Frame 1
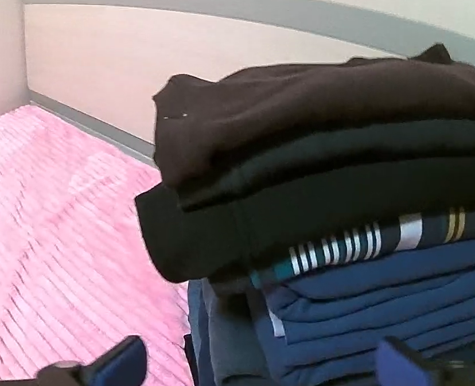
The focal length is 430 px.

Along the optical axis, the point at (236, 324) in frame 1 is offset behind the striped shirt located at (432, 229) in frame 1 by 64 mm.
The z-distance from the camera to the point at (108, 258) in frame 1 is 616 mm.
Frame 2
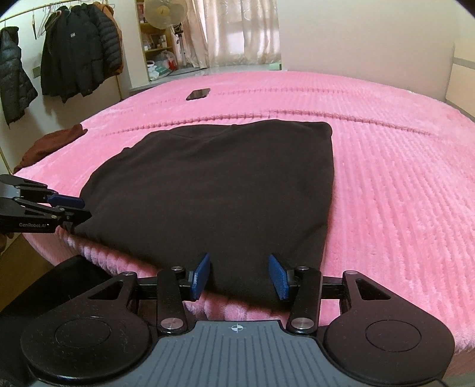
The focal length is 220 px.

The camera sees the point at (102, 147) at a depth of 506 mm.
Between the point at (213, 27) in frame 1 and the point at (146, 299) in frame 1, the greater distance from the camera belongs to the point at (213, 27) in frame 1.
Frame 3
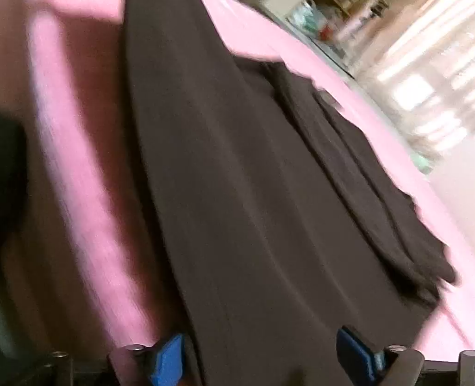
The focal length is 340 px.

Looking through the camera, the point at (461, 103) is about 1735 mm away.
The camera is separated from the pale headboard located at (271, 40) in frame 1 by 596 mm.
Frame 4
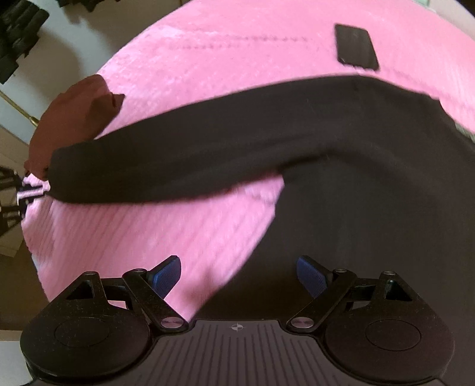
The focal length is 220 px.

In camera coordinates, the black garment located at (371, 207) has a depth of 174 mm.
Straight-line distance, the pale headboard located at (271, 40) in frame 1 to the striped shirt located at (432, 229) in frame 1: 417 mm.
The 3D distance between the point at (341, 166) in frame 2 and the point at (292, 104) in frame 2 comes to 357 mm.
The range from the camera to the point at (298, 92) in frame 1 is 229 mm.
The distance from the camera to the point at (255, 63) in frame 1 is 631 mm.
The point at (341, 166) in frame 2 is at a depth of 311 mm.
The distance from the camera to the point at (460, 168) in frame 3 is 1206 mm.
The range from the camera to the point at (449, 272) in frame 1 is 286 mm.
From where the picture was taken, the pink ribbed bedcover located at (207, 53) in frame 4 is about 297 mm away.
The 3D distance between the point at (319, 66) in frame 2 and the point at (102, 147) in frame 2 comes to 1272 mm.
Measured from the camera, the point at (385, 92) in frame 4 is 205 mm away.
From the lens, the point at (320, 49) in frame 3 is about 1984 mm away.
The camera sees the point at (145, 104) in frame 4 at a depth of 284 mm.
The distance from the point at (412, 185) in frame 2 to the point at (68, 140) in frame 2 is 1006 mm.
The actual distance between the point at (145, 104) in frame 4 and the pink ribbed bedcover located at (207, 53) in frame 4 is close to 130 mm.
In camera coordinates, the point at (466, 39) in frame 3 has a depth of 1706 mm.
